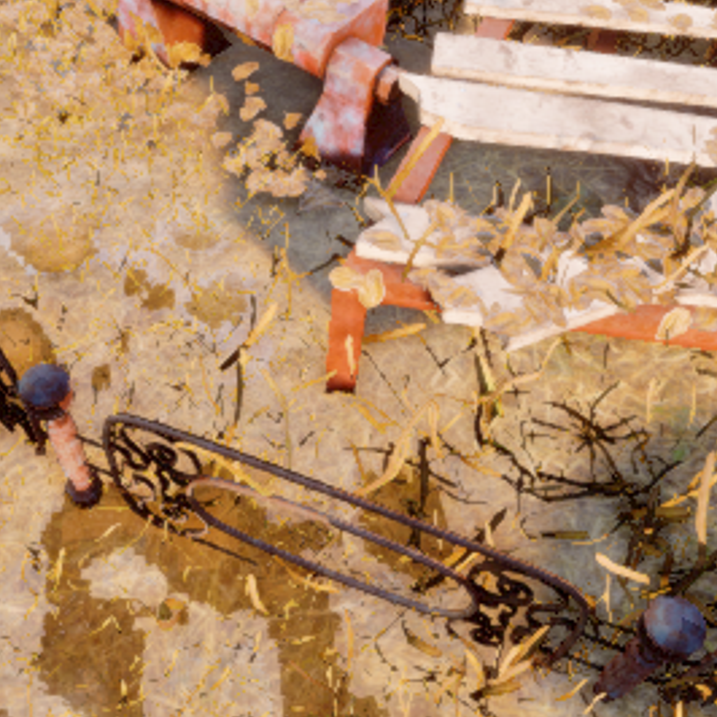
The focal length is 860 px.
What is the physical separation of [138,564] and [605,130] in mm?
2566

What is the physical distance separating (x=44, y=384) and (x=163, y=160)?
2.09 metres

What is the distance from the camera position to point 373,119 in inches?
164

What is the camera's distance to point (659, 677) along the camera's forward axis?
3.03m

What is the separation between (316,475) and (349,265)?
2.87ft

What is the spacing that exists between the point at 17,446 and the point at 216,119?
7.06 feet

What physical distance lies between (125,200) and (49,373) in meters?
1.77

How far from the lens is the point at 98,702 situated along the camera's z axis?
295 cm

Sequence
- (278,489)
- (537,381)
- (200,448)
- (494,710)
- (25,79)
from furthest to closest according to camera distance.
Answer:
(25,79) → (537,381) → (278,489) → (494,710) → (200,448)

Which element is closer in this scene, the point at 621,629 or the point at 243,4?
the point at 621,629

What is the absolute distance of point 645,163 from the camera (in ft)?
14.9

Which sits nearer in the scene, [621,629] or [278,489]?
[621,629]

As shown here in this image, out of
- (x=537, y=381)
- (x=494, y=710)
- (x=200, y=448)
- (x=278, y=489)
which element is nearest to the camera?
(x=200, y=448)

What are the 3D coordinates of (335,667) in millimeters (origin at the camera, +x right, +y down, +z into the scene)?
(-93, 1056, 3047)

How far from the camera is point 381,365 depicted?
381cm

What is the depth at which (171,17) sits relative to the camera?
15.3 feet

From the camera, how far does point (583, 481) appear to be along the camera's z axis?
3.45 meters

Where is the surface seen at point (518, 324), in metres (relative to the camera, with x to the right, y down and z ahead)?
(0.52, -0.12, 2.91)

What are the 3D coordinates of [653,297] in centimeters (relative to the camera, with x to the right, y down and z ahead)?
(103, -23, 313)

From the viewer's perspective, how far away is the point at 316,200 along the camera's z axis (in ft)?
14.1

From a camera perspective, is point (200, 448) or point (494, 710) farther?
point (494, 710)

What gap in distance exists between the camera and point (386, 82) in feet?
13.0

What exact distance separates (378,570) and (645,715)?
0.99 metres
